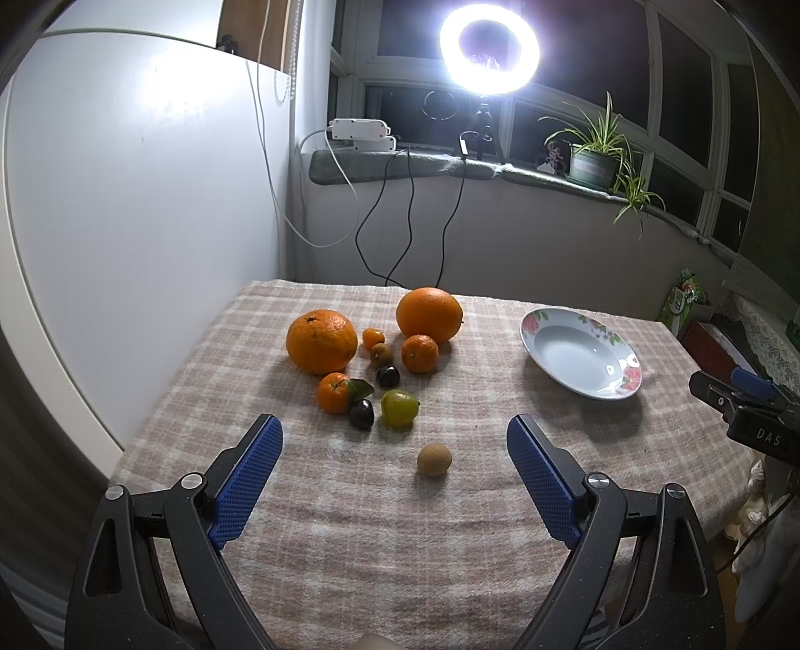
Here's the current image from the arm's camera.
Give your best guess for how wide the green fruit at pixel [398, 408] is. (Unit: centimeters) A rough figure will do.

About 3 cm.

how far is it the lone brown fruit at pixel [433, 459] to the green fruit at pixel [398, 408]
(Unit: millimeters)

It comes to 59 mm.

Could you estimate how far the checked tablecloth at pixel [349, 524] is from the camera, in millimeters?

Looks like 189 mm.

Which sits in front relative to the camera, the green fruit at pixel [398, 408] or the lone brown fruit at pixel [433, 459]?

Going with the lone brown fruit.

